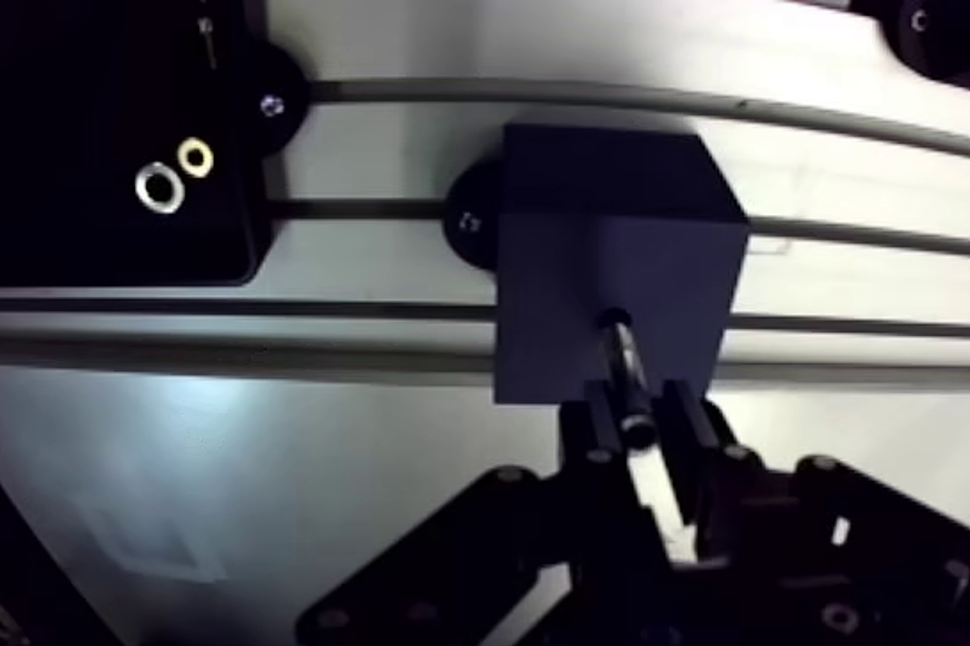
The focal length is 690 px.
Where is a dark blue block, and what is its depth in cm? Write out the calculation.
Position in the image: (611, 250)
Endpoints: (497, 264), (741, 264)
Apparent size = 741 - 497 = 244 px
Actual size ~ 7.4 cm
Depth = focal length * actual size / apparent size = 690 * 7.4 / 244 = 20.9 cm
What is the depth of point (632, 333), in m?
0.205
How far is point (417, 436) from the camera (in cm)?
33.3
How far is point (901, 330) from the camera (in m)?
0.308
